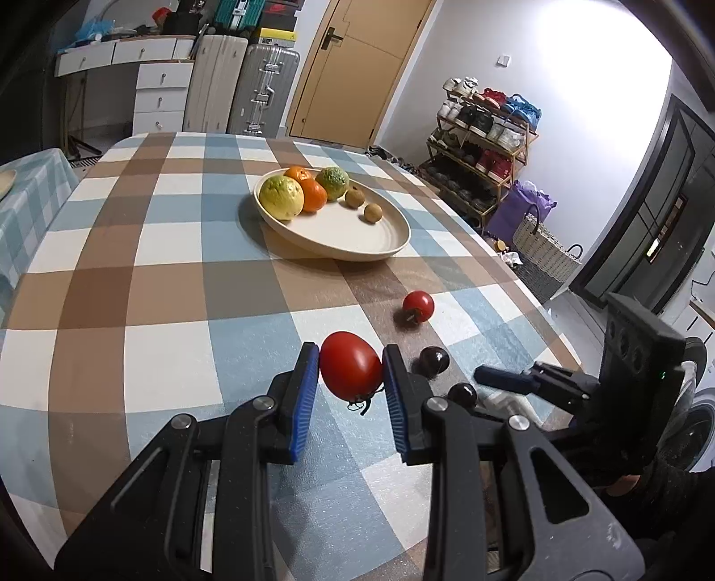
Which of the spot at (x=463, y=245) and the spot at (x=314, y=452) is at the greater distance from the camera? Return JSON. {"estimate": "spot at (x=463, y=245)"}
How far away does the spot at (x=204, y=124) sit from the point where this was shot (meters)? A rough figure will do. Return JSON. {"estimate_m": 1.41}
Tell me the distance between the camera and the spot at (x=138, y=430). Report lengths in meters. A rough figure will do. Return JSON. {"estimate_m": 0.11}
Less than 0.084 m from the camera: is that where the spot at (x=134, y=319) is? Return JSON. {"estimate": false}
How far does the spot at (x=416, y=294) lie from the point of view of this shot (meters)? A rough figure will do. Return JSON. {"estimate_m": 0.26}
